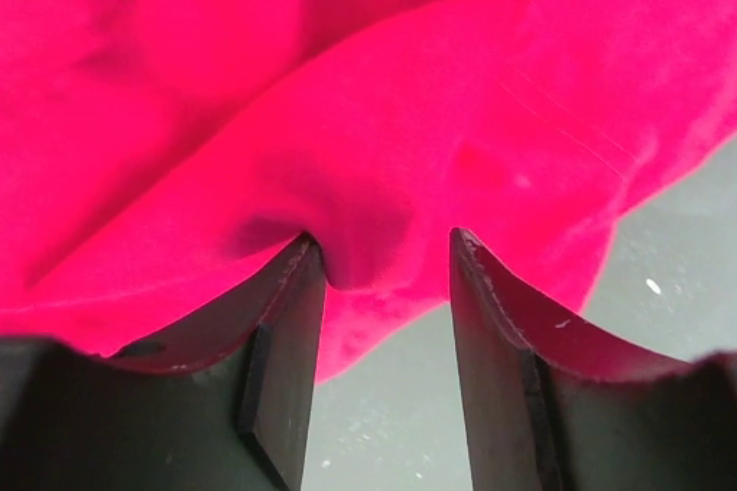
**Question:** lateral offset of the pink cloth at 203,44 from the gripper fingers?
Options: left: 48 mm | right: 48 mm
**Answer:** left: 48 mm

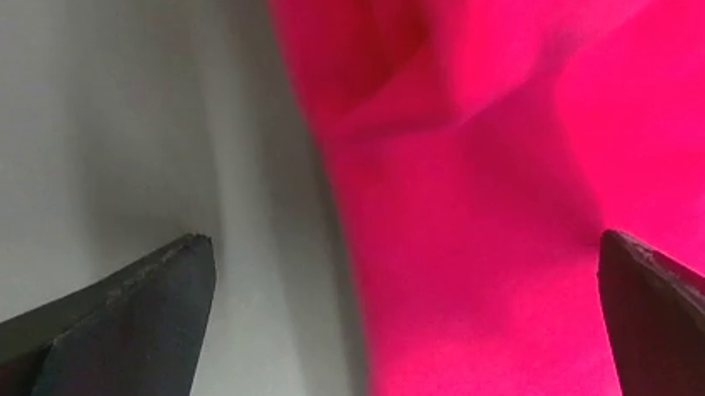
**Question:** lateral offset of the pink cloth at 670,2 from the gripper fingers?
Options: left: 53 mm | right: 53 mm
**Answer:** right: 53 mm

